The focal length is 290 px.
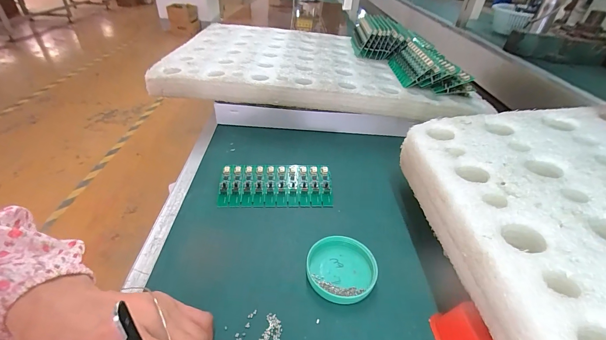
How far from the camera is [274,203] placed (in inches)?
13.83

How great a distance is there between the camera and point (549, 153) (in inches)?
10.22

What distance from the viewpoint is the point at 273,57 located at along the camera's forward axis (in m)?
0.540

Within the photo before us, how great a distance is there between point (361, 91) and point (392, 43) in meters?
0.193

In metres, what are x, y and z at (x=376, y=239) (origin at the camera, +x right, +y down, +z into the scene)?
(0.080, 0.076, 0.315)

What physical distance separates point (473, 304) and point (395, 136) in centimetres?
31.6

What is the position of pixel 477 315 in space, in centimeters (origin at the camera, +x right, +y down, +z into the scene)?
(13.0, 10.9, 21.6)

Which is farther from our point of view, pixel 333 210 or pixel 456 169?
pixel 333 210

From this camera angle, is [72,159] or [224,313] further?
[72,159]

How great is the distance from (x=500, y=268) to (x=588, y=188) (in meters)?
0.118

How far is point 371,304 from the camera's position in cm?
25.9

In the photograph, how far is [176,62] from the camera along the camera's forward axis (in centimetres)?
48.4

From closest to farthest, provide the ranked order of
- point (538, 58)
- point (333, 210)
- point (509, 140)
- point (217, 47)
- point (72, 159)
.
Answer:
1. point (509, 140)
2. point (333, 210)
3. point (217, 47)
4. point (538, 58)
5. point (72, 159)

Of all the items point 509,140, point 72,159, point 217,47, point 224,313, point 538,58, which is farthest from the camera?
point 72,159

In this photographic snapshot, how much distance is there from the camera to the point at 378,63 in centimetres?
56.9

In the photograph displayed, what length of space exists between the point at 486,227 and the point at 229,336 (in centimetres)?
20.9

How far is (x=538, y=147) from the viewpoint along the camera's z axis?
270 millimetres

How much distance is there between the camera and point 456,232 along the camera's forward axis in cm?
22.4

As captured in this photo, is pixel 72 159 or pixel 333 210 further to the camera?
pixel 72 159

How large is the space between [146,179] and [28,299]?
154.5 centimetres

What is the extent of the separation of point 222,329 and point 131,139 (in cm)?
190.2

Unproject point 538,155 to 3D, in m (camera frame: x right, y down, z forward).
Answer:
(0.211, -0.013, 0.260)

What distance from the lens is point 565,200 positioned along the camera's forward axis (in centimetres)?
21.5
